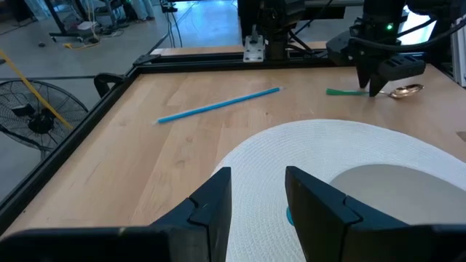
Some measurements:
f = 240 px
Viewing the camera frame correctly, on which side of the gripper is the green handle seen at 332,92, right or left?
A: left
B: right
B
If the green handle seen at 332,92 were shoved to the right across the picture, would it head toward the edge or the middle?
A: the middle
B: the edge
B
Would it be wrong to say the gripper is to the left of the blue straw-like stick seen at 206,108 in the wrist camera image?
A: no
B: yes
B
